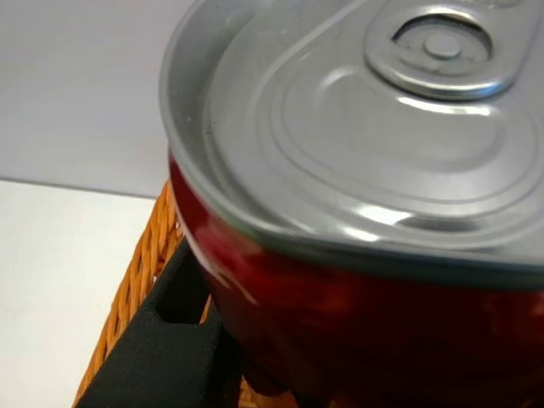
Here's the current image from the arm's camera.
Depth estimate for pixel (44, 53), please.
24.1 cm.
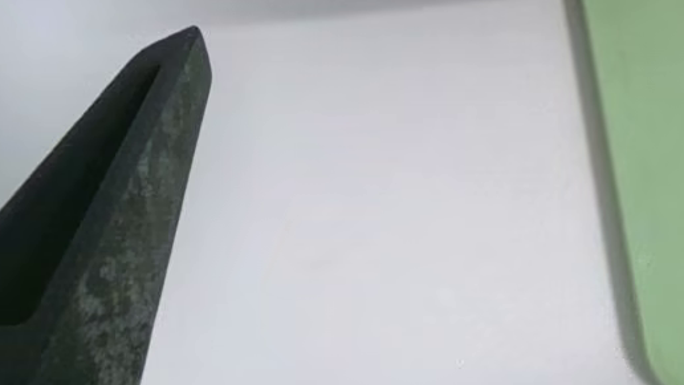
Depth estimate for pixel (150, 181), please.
10.2 cm.
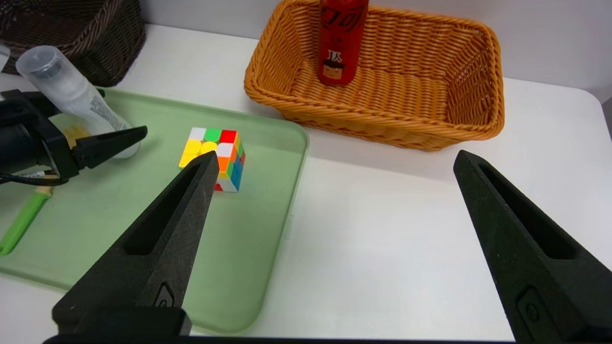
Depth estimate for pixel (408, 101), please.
44.3 cm.
